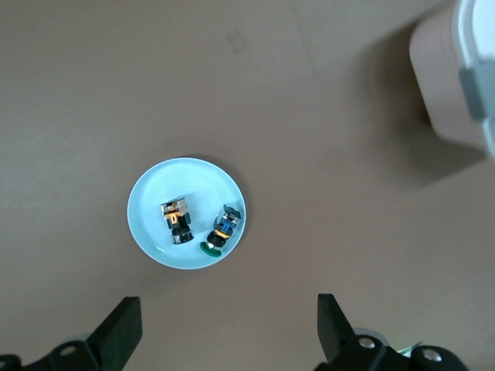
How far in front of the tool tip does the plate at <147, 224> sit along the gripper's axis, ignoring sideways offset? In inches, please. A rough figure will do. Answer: Something like 13 in.
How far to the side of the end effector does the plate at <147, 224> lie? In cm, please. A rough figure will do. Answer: That's 16 cm left.
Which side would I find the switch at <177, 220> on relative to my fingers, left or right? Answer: The answer is left.
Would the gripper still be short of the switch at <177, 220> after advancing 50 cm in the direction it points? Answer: no
